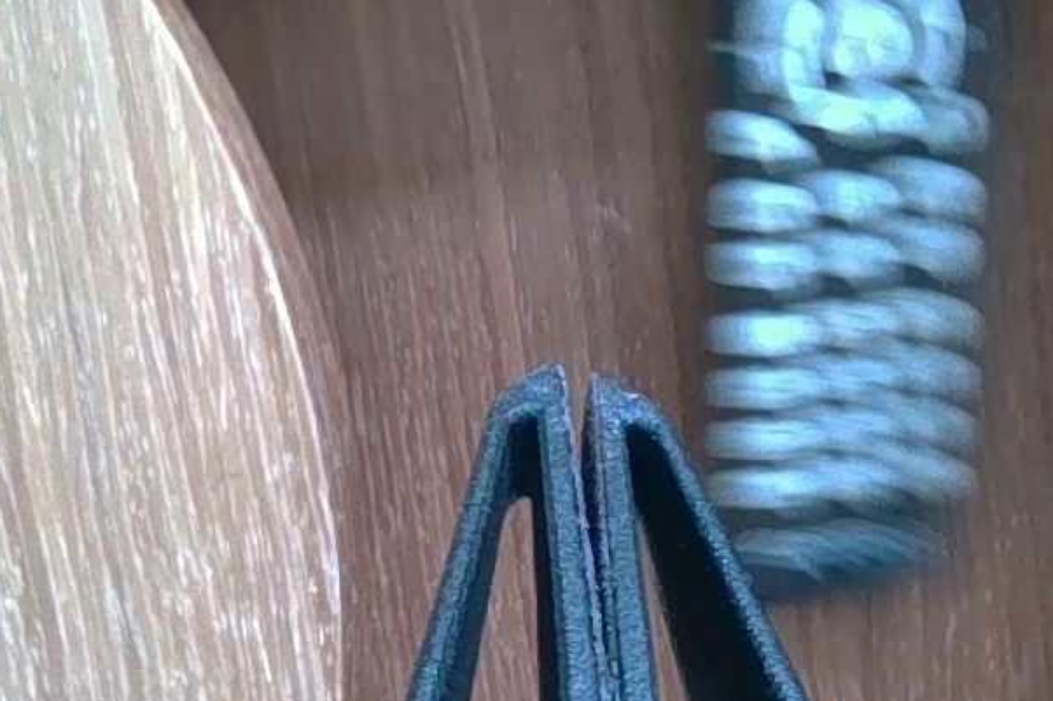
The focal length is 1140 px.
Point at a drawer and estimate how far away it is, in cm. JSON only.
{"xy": [481, 117], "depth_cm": 25.6}
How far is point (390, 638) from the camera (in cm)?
26.8
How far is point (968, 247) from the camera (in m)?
0.231
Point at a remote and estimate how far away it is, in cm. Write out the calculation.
Position in the image: (849, 205)
Edges: (707, 200), (987, 200)
Span in the image = 987 − 707 = 280 px
Actual span ≈ 5.6 cm
Distance from the camera = focal length × actual span ÷ span in the image = 1140 × 5.6 ÷ 280 = 22.8 cm
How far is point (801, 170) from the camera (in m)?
0.228
